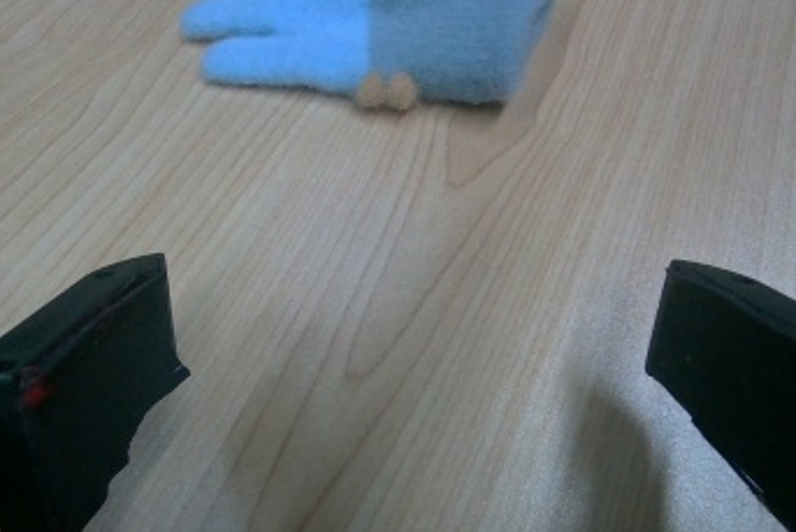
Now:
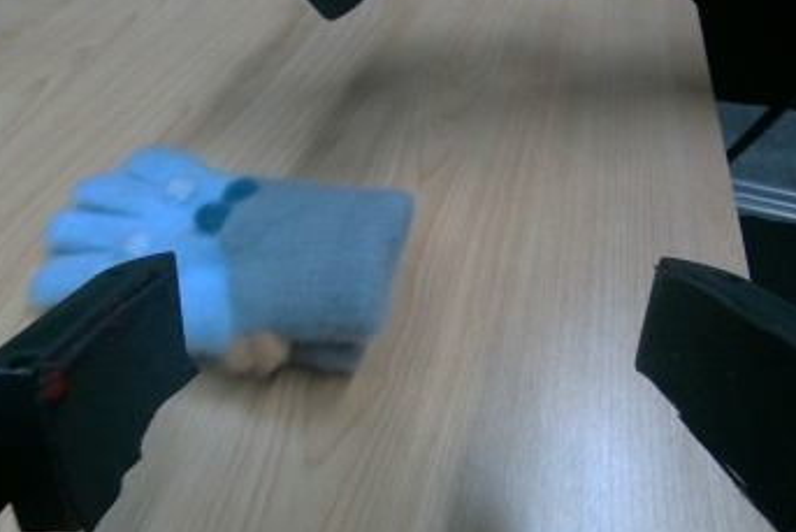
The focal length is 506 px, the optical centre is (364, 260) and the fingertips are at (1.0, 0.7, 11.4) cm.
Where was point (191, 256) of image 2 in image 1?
[336, 6]
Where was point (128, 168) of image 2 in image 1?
out of view
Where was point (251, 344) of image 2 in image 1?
[385, 85]
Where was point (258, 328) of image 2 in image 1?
[394, 71]
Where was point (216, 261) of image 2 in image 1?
[362, 9]
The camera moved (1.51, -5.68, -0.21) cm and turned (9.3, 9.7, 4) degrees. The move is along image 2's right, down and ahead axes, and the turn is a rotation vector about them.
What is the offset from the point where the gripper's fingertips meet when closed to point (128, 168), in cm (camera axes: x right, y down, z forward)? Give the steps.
Match in image 1: out of view, so can't triangulate
Depth ≈ 20.2 cm
Right of the camera = (x − centre x) × depth ÷ focal length = (128 − 364) × 20.2 ÷ 506 = -9.4 cm
Down from the camera = (y − centre y) × depth ÷ focal length = (168 − 260) × 20.2 ÷ 506 = -3.7 cm
Offset = (right, down, depth) − fingertips = (-9.4, -3.7, 20.2) − (1.0, 0.7, 11.4) = (-10.4, -4.4, 8.8) cm
Would the fingertips close on that exact spot? no
